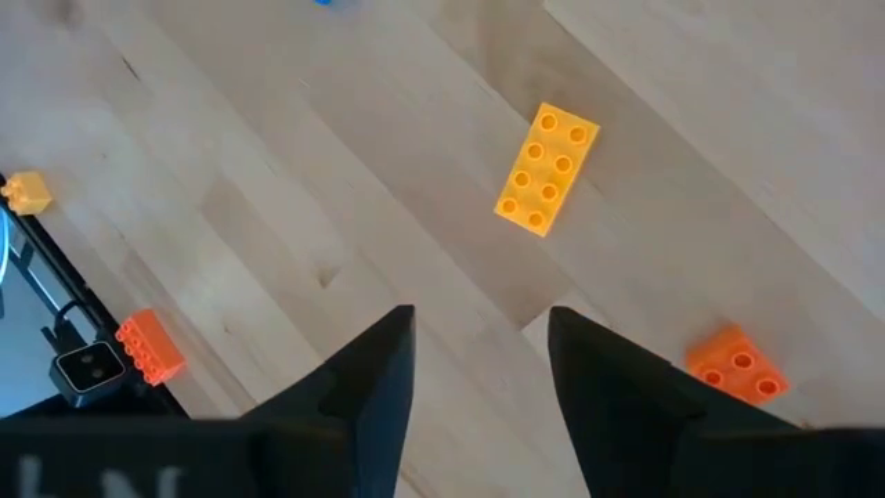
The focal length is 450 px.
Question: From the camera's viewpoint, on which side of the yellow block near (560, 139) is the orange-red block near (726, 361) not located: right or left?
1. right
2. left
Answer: 2.

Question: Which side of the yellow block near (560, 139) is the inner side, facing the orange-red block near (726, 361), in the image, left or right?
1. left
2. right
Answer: 2.

